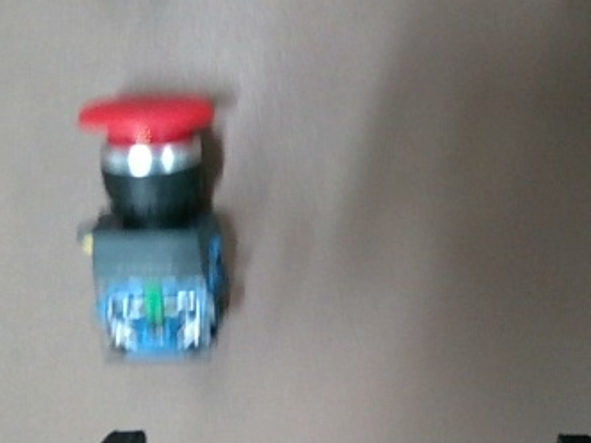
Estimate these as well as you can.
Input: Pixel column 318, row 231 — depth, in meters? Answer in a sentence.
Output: In this image, the depth of pixel column 318, row 231 is roughly 0.236m.
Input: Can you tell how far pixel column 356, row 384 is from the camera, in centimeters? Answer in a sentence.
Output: Pixel column 356, row 384 appears at a camera distance of 24.9cm.
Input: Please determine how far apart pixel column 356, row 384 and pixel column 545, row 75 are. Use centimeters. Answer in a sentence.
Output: The distance of pixel column 356, row 384 from pixel column 545, row 75 is about 12.6cm.
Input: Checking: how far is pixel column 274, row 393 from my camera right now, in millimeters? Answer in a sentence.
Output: From the lens, pixel column 274, row 393 is about 252mm away.
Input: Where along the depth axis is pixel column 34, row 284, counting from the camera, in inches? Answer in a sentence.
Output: Measured from the camera, pixel column 34, row 284 is 9.8in away.
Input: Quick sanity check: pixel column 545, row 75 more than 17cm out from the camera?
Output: Yes.
